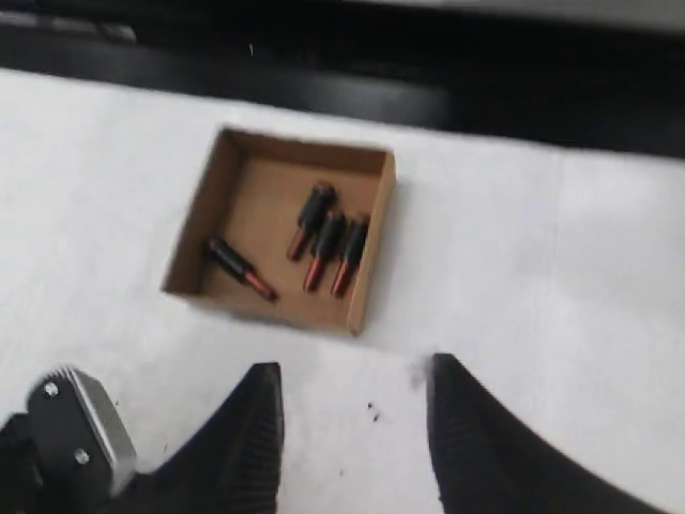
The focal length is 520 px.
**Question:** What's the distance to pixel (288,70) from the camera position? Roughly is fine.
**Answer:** 48 centimeters.

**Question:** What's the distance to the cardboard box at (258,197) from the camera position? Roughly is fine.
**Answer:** 43 centimeters.

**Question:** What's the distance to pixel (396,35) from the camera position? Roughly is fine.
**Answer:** 46 centimeters.

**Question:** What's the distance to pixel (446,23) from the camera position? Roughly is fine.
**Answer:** 45 centimeters.

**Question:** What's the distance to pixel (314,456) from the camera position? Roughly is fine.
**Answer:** 37 centimeters.

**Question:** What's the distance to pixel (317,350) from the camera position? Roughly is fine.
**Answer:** 39 centimeters.

